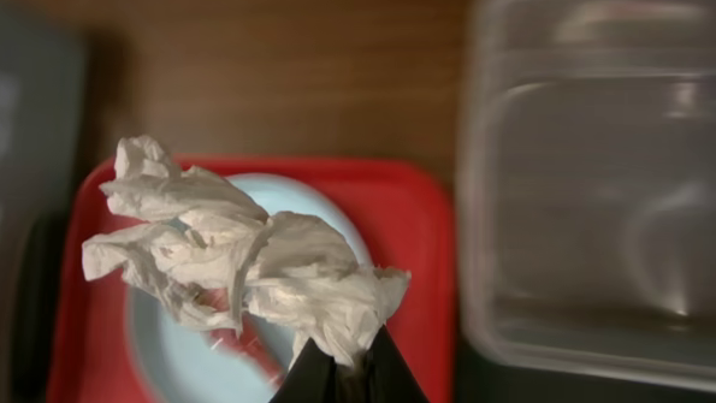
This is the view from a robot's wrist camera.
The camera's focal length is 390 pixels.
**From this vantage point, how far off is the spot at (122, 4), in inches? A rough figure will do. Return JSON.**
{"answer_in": 13}

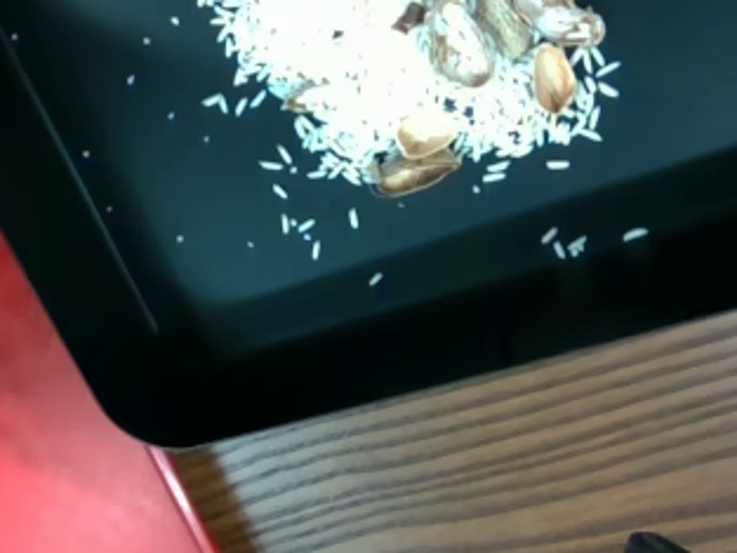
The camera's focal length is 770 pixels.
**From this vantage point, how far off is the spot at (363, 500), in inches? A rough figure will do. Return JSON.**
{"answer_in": 12}

